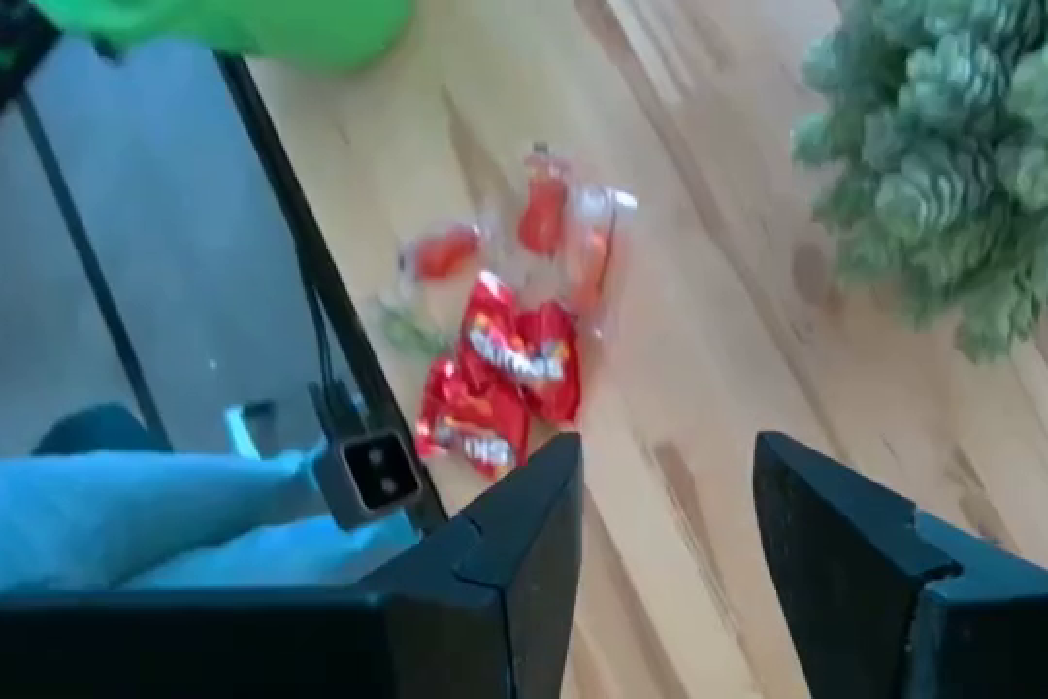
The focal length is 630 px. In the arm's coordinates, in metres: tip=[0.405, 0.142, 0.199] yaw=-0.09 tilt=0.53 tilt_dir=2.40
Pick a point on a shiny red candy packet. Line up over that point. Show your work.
Shiny red candy packet: pixel (474, 414)
Spot straight below the gripper: (825, 371)
Offset right in the picture ≈ -0.177 m
Offset up in the picture ≈ -0.028 m
Picture right, in the arm's axes = (cos(yaw), sin(yaw)) = (cos(-0.09), sin(-0.09)) = (0.996, -0.090)
Picture up, in the arm's axes = (-sin(yaw), cos(yaw)) = (0.090, 0.996)
Move = offset right · picture right + offset up · picture up = -0.177 · (0.996, -0.090) + (-0.028) · (0.090, 0.996) = (-0.179, -0.012) m
Target = tip + move = (0.405, 0.142) + (-0.179, -0.012) = (0.226, 0.130) m
Distance to move = √((-0.179)² + (-0.012)²) = 0.179 m
Lined up before the move (within 0.02 m)? 0.179 ≥ 0.02, so no
